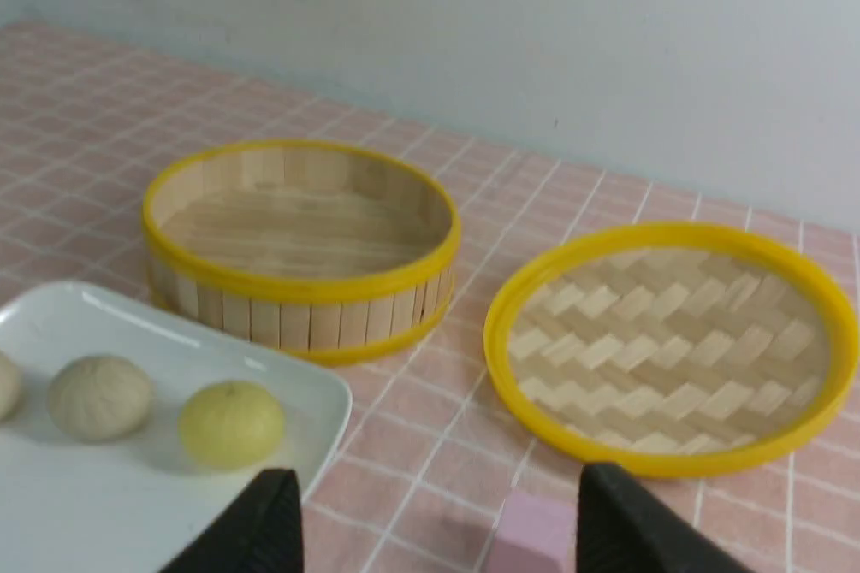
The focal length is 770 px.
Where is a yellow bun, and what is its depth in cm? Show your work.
Pixel: (231, 424)
Endpoints: (179, 437), (282, 411)
Size in pixels = √((282 - 179)² + (437 - 411)²) = 106 px
True size ≈ 5.4 cm
Distance = focal length × true size / size in pixels = 770 × 5.4 / 106 = 39.2 cm
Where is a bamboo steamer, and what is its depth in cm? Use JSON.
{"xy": [304, 229], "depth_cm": 60.0}
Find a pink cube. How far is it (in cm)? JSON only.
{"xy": [528, 554], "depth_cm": 36.1}
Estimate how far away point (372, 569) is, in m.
0.382
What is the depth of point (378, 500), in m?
0.417
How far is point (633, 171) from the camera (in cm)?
80.7
